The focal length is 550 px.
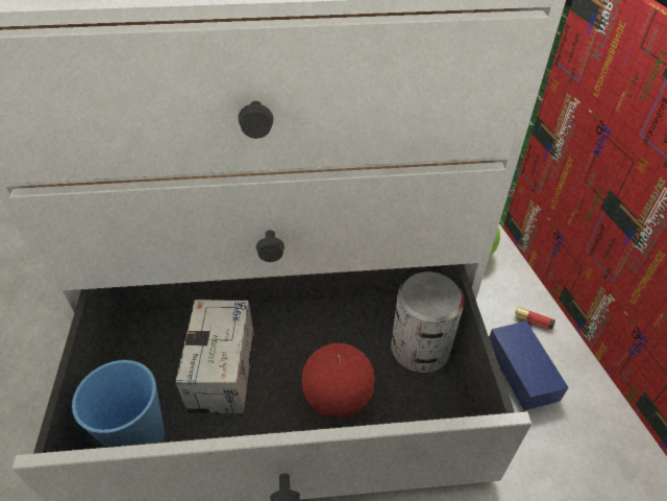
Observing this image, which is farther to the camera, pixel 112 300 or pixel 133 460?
pixel 112 300

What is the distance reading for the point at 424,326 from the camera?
60.5 centimetres

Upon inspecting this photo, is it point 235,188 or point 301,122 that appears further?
point 235,188

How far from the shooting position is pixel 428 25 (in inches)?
16.20

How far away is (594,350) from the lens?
49.61 inches

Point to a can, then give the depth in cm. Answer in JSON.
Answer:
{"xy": [426, 320], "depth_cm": 59.9}

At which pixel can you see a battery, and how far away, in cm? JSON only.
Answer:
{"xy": [535, 317], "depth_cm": 73.6}

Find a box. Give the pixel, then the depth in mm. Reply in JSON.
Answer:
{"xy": [216, 357], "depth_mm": 610}

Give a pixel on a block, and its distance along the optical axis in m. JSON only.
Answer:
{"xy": [526, 365], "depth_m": 0.662}

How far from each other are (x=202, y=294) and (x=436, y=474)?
0.365m

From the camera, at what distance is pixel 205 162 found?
1.578 feet

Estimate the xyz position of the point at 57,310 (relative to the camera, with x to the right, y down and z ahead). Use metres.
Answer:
(-0.378, 0.082, 0.758)

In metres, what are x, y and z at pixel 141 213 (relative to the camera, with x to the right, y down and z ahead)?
(-0.179, -0.035, 0.516)

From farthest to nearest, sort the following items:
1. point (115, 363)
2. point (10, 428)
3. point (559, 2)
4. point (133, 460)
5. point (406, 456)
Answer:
1. point (10, 428)
2. point (115, 363)
3. point (406, 456)
4. point (133, 460)
5. point (559, 2)

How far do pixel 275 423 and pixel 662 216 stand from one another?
793mm

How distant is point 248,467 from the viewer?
505 mm

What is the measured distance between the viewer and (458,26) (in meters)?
0.414

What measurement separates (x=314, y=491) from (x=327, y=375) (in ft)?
0.378

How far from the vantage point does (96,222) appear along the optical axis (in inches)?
20.43

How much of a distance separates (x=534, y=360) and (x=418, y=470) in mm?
217

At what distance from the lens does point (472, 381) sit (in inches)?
24.78
